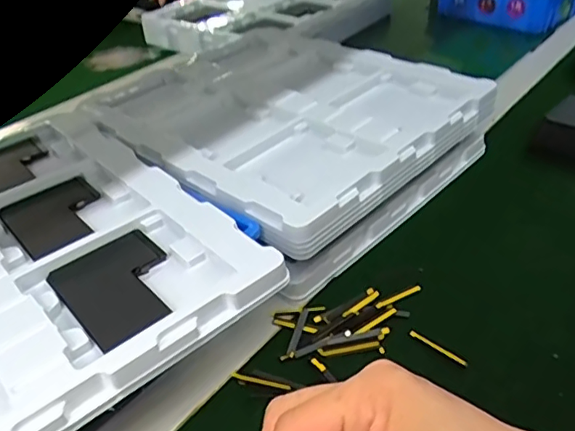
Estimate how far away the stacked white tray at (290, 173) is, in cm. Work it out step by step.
Edges: (144, 75), (351, 264)
Real span ≈ 28.6 cm
Span in the image = √((351 − 144)² + (264 − 75)²) = 280 px
Focal length ≈ 540 px
Distance = focal length × real span / span in the image = 540 × 28.6 / 280 = 55.2 cm
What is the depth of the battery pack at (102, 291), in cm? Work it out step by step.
Edges: (70, 312), (165, 254)
Real span ≈ 6.7 cm
Span in the image = √((165 − 70)² + (312 − 254)²) = 111 px
Distance = focal length × real span / span in the image = 540 × 6.7 / 111 = 32.6 cm
